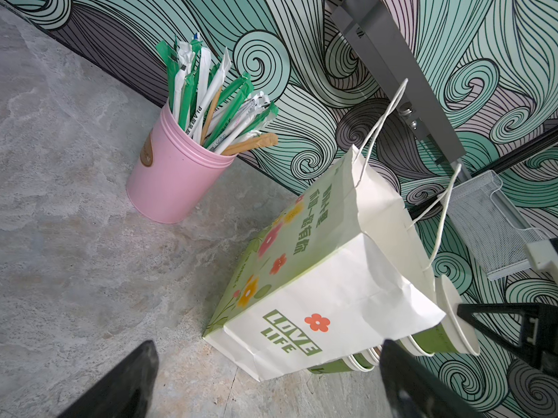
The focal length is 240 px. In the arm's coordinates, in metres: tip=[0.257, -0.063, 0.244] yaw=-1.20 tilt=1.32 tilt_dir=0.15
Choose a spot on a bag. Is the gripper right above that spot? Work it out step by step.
Bag: at (330, 288)
Where the gripper would land: (110, 411)
Error right in the picture ≈ 0.104 m
Error up in the picture ≈ 0.074 m
Picture right, in the arm's axes = (cos(yaw), sin(yaw)) = (cos(-1.20), sin(-1.20)) = (0.362, -0.932)
Picture up, in the arm's axes = (-sin(yaw), cos(yaw)) = (0.932, 0.362)
Move = error right × picture right + error up × picture up = 0.104 × (0.362, -0.932) + 0.074 × (0.932, 0.362) = (0.107, -0.070) m
New position = tip + move = (0.257, -0.063) + (0.107, -0.070) = (0.364, -0.133) m
Distance to move = √(0.107² + (-0.070)²) = 0.128 m
Lined up (within 0.02 m)? 0.128 ≥ 0.02, so no
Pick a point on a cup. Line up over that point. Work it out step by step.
Cup: at (177, 170)
Where the gripper would land: (110, 411)
Error right in the picture ≈ -0.042 m (measured parallel to the ground, though from here the point appears right of the landing spot)
Error up in the picture ≈ 0.215 m
Picture right, in the arm's axes = (cos(yaw), sin(yaw)) = (cos(-1.20), sin(-1.20)) = (0.362, -0.932)
Picture up, in the arm's axes = (-sin(yaw), cos(yaw)) = (0.932, 0.362)
Move = error right × picture right + error up × picture up = -0.042 × (0.362, -0.932) + 0.215 × (0.932, 0.362) = (0.185, 0.117) m
New position = tip + move = (0.257, -0.063) + (0.185, 0.117) = (0.442, 0.054) m
Distance to move = √(0.185² + 0.117²) = 0.219 m
Lined up before the move (within 0.02 m)? 0.219 ≥ 0.02, so no
